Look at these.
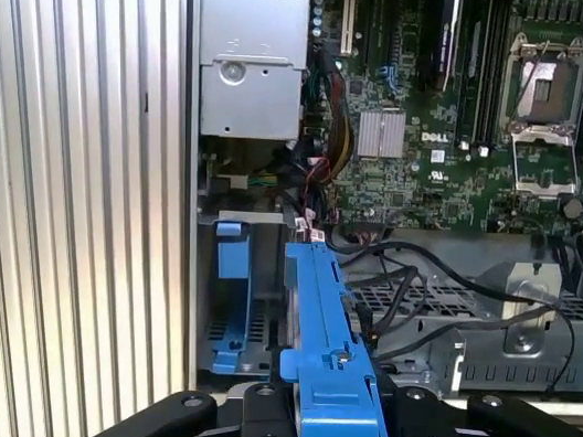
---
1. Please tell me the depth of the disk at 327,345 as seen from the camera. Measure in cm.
13.1
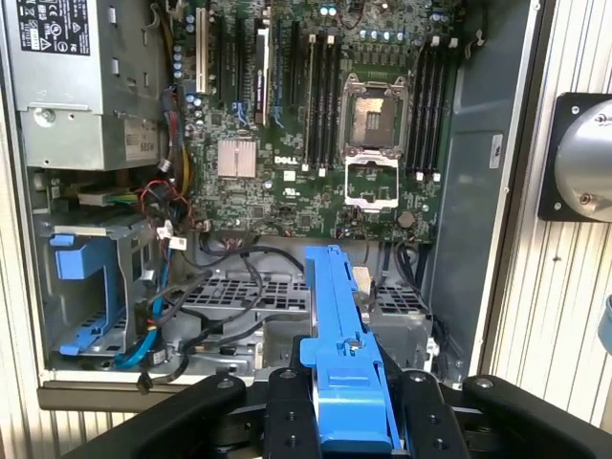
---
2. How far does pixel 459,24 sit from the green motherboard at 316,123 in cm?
19.4
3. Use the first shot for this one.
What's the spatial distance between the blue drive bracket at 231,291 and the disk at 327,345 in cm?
28.1
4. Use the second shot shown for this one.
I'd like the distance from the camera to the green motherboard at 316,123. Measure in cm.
44.5
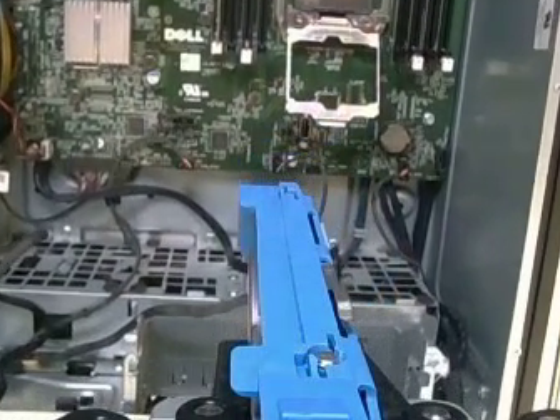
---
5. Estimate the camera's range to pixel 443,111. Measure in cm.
48.2
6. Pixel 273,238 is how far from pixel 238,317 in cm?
23.1
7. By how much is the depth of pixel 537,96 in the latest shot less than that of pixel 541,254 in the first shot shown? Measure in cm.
14.4
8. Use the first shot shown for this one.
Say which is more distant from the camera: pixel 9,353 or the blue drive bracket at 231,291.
pixel 9,353
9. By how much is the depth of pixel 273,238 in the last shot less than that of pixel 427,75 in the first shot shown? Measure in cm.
18.5
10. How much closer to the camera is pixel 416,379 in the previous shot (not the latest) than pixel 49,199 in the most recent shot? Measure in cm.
37.3
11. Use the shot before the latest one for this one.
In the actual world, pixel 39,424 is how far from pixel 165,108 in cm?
52.8
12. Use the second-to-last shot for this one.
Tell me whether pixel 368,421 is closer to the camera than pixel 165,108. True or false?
true
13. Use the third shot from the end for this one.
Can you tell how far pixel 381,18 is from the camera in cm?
42.0
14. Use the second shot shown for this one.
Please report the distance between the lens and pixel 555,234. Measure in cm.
51.8
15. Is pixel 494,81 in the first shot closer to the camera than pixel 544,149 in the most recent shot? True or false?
false
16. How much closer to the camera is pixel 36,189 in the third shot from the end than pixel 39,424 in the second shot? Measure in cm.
9.7
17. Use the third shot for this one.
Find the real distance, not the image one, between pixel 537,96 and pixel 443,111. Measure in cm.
14.0
